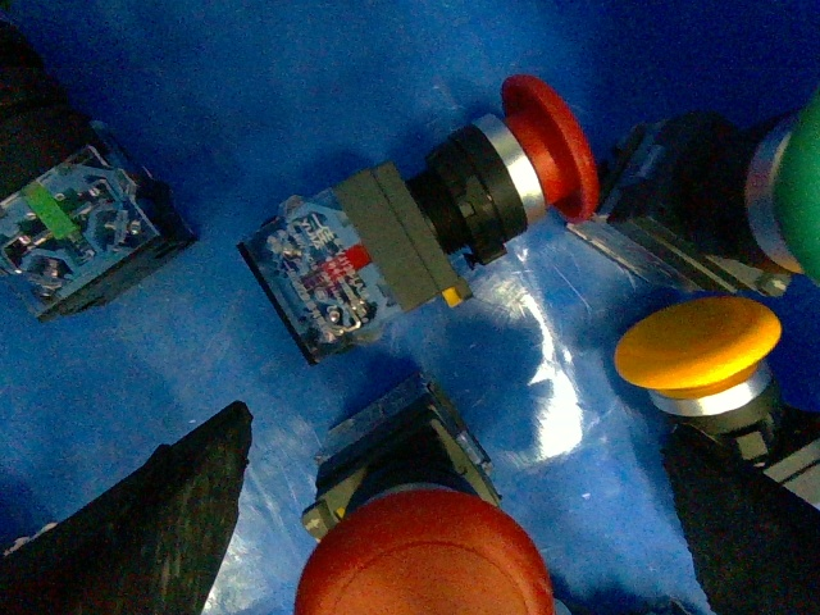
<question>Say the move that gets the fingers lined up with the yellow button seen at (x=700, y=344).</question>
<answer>right 6.0 cm, then up 0.3 cm</answer>
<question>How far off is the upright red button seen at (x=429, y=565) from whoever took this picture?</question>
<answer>6.8 cm</answer>
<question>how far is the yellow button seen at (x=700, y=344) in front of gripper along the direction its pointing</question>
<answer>2.3 cm</answer>
